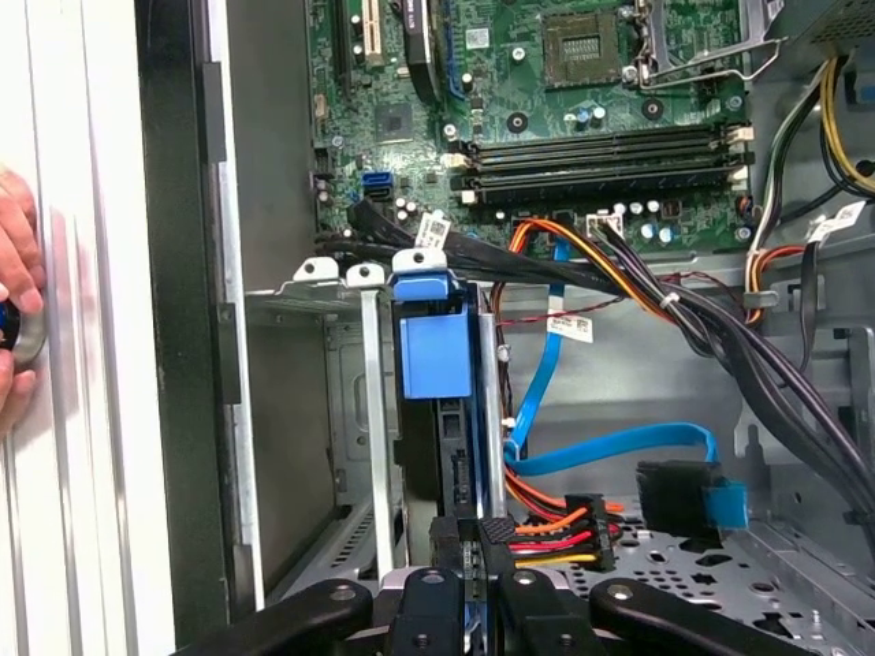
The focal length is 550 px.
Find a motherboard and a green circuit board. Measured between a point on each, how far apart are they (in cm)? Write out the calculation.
Motherboard: pixel (490, 112), depth ~ 31.2 cm
Green circuit board: pixel (375, 126), depth ~ 31.9 cm
Gap across the image ~ 6.7 cm
Depth gap = 31.9 - 31.2 = 0.7 cm
Straight-line distance = sqrt(gap across the image**2 + depth gap**2) = sqrt(6.7**2 + 0.7**2) = 6.7 cm
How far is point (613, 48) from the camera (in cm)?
30.3
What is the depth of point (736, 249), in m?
0.305
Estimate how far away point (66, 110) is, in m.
0.363
